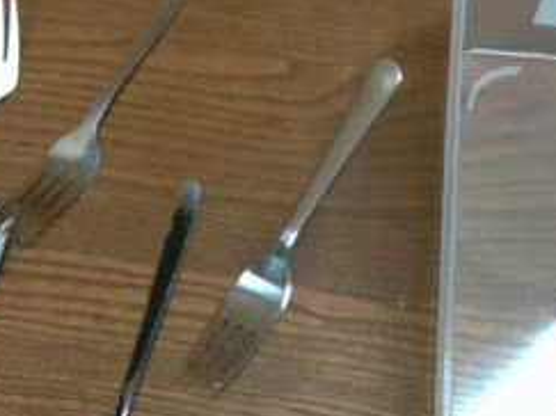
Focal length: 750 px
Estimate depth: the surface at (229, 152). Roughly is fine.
around 38 cm
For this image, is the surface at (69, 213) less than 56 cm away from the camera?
yes
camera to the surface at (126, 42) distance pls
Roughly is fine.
around 41 cm
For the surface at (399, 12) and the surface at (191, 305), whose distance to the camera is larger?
the surface at (399, 12)
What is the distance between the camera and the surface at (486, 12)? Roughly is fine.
around 37 cm
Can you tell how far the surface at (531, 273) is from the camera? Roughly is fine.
around 34 cm
